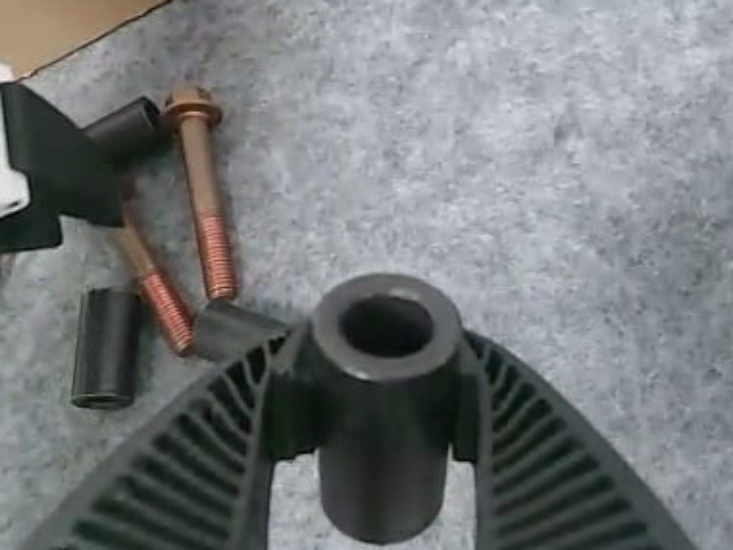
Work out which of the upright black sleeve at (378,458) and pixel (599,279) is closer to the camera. upright black sleeve at (378,458)
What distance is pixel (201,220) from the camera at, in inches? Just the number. 10.9
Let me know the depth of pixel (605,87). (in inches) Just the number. 10.1
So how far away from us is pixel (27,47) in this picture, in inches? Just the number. 12.7
